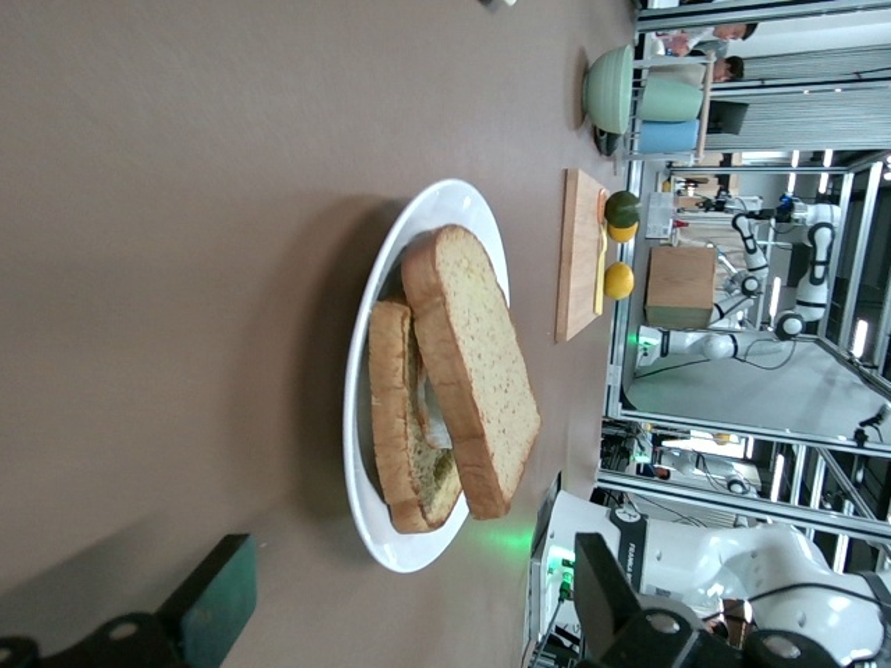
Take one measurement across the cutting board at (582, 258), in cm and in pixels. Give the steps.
Real size ≈ 23.6 cm
Edge pixels: (578, 331), (588, 176)
Size in the image = sqrt((588 - 578)^2 + (331 - 176)^2) = 155 px
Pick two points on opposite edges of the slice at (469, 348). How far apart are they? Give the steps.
Real size ≈ 13.2 cm
Edge pixels: (434, 233), (514, 490)
Size in the image = sqrt((514 - 434)^2 + (490 - 233)^2) = 269 px
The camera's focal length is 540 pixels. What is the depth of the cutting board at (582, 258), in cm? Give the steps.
Depth = focal length * real size / size in the image = 540 * 23.6 / 155 = 82.2 cm
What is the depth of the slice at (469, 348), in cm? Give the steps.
Depth = focal length * real size / size in the image = 540 * 13.2 / 269 = 26.5 cm
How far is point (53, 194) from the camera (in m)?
0.138
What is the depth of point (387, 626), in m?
0.349
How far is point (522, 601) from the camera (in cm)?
74.9
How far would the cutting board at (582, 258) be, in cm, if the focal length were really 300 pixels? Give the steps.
Depth = focal length * real size / size in the image = 300 * 23.6 / 155 = 45.7 cm
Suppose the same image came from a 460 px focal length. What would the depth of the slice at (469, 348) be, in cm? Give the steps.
Depth = focal length * real size / size in the image = 460 * 13.2 / 269 = 22.6 cm
